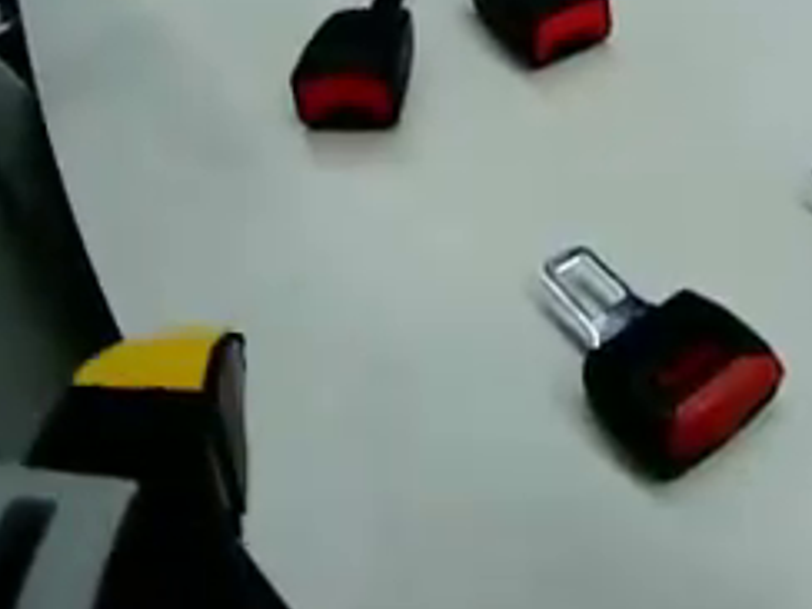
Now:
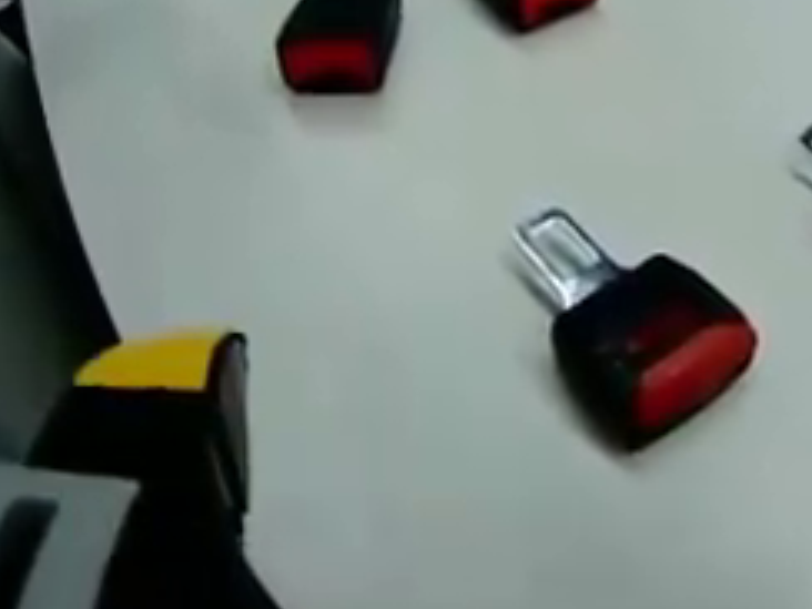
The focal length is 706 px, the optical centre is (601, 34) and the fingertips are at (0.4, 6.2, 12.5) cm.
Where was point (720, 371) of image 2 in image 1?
[748, 403]
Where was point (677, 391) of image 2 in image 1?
[708, 423]
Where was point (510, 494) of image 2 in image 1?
[546, 526]
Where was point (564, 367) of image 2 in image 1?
[595, 403]
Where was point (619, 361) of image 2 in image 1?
[652, 396]
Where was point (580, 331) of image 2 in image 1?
[612, 368]
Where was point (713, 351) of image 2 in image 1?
[742, 383]
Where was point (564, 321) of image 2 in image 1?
[594, 358]
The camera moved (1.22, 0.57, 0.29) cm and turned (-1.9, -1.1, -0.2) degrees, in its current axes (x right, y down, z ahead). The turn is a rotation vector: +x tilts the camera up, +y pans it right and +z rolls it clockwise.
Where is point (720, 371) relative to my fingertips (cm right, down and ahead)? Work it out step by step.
In image 1: (748, 403)
Lens distortion: too large to triangulate
Estimated depth ~ 18.5 cm
Right of the camera ~ 3.4 cm
Down from the camera ~ 9.7 cm
Offset = (right, down, depth) - fingertips = (3.4, 9.7, 18.5) - (0.4, 6.2, 12.5) = (3.0, 3.5, 6.0) cm
Would closing now pinch that exact spot? no
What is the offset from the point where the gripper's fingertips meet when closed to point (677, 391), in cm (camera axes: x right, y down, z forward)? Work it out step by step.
In image 1: (708, 423)
Lens distortion: too large to triangulate
Estimated depth ~ 17.8 cm
Right of the camera ~ 2.1 cm
Down from the camera ~ 9.9 cm
Offset = (right, down, depth) - fingertips = (2.1, 9.9, 17.8) - (0.4, 6.2, 12.5) = (1.7, 3.7, 5.3) cm
Would closing now pinch that exact spot? no
